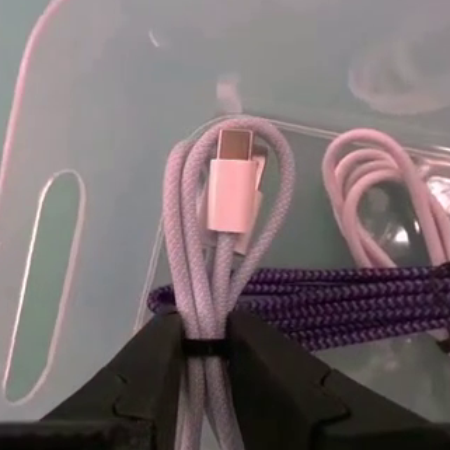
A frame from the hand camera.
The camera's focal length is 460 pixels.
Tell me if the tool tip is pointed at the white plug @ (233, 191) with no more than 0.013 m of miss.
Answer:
no
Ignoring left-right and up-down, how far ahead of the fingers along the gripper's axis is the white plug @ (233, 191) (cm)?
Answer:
around 1.1 cm
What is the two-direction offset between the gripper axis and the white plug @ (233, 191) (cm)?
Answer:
right: 0.7 cm / up: 3.1 cm
